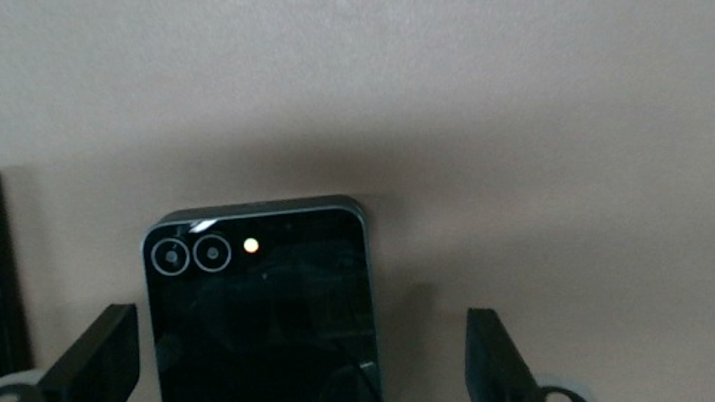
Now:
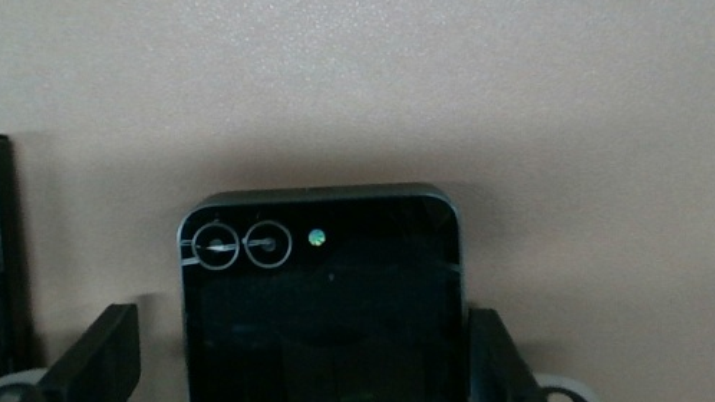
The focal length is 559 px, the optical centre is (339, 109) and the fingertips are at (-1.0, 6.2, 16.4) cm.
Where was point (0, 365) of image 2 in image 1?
[0, 353]
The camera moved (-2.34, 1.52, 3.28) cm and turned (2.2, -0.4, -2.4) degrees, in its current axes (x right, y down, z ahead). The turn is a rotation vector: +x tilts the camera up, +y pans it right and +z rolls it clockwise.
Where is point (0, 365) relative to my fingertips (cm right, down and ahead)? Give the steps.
Same point in image 1: (0, 353)
Lens distortion: small, but there's too little parallax to triangulate reliably
Depth ≈ 14.6 cm
Right of the camera ≈ -9.0 cm
Down from the camera ≈ 6.8 cm
From the fingertips = (right, down, depth) - fingertips = (-9.0, 6.8, 14.6) - (-1.0, 6.2, 16.4) = (-8.0, 0.6, -1.8) cm
Would closing now pinch that exact spot? no
